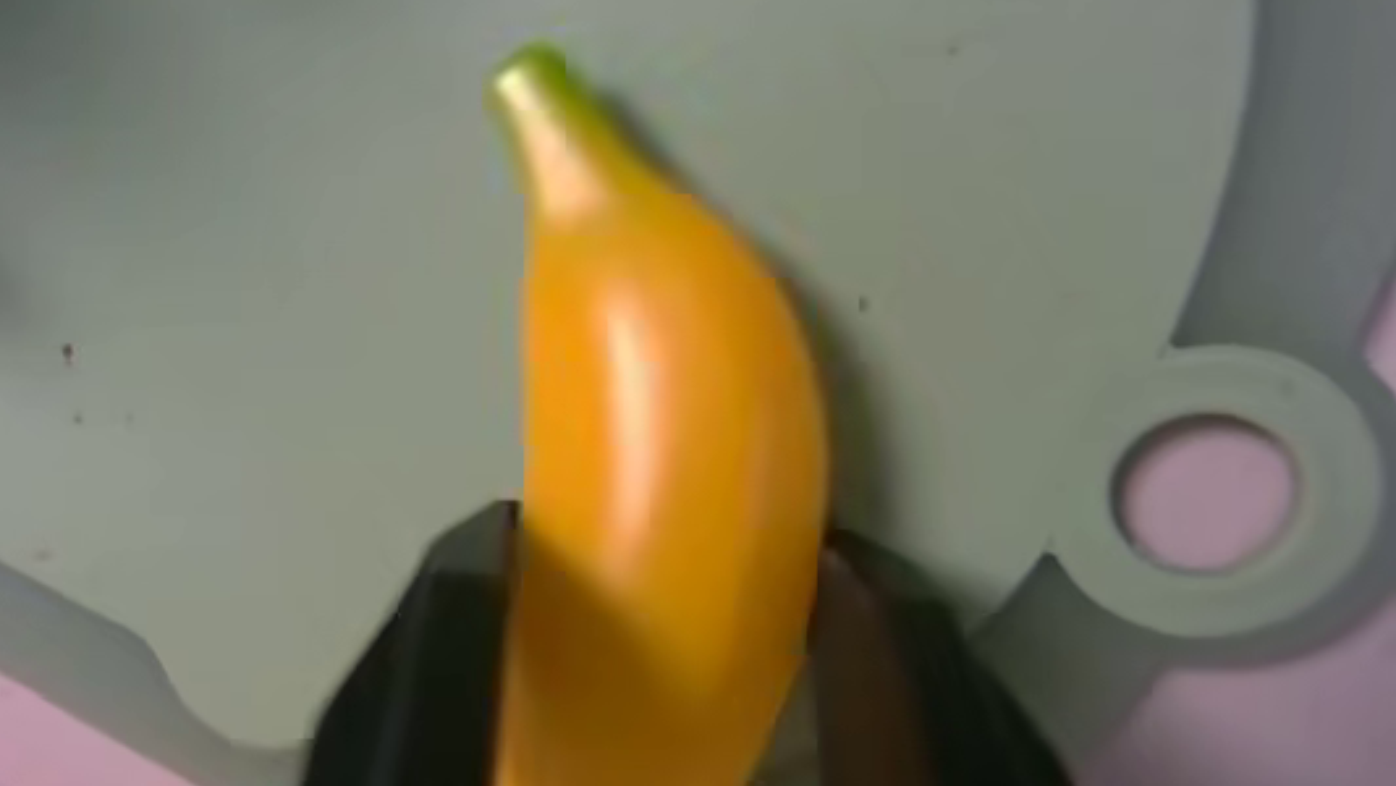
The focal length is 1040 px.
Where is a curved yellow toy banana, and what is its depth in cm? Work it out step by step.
Location: (674, 402)
Edge pixels: (522, 506), (823, 508)
Size in the image = sqrt((823 - 522)**2 + (508 - 506)**2) = 301 px
True size ~ 3.4 cm
Distance = focal length * true size / size in the image = 1040 * 3.4 / 301 = 11.7 cm
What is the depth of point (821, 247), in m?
0.133
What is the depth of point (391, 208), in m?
0.153
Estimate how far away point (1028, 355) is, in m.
0.127
